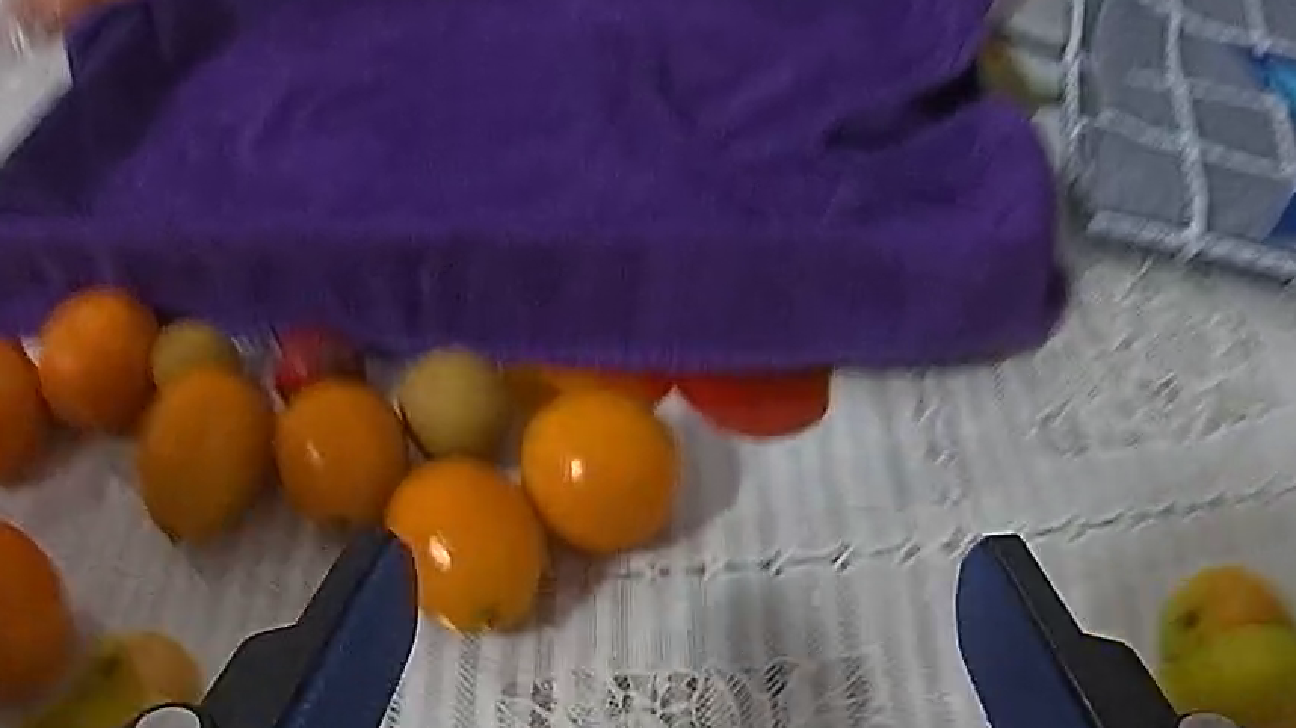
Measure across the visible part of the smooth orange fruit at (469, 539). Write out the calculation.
Actual size ≈ 3.6 cm
Endpoints: (436, 461), (507, 626)
Size in the image = √((507 − 436)² + (626 − 461)²) = 180 px
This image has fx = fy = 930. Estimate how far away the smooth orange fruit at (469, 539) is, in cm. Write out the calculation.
Distance from the camera = focal length × actual size ÷ size in the image = 930 × 3.6 ÷ 180 = 18.6 cm
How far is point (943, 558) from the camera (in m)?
0.193
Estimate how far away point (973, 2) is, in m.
0.297
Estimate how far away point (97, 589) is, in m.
0.189
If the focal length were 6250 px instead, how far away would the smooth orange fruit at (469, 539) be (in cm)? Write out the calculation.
Distance from the camera = focal length × actual size ÷ size in the image = 6250 × 3.6 ÷ 180 = 125.0 cm
